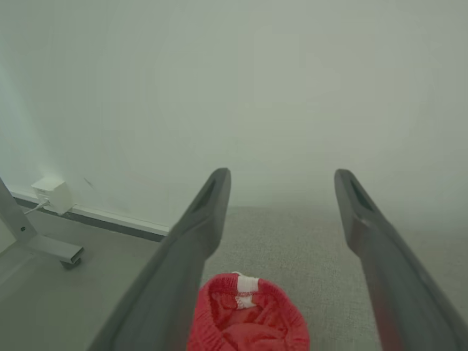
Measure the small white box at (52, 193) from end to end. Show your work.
Actual size: about 11.7 cm
Edge pixels: (45, 178), (63, 213)
Apparent size = sqrt((63 - 45)^2 + (213 - 178)^2) = 39 px
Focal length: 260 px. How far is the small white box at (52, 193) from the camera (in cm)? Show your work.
Distance = focal length * actual size / apparent size = 260 * 11.7 / 39 = 78.0 cm
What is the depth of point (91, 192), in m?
0.738
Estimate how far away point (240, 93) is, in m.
0.469
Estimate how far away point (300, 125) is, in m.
0.465
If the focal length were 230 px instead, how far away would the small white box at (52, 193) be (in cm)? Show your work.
Distance = focal length * actual size / apparent size = 230 * 11.7 / 39 = 69.0 cm
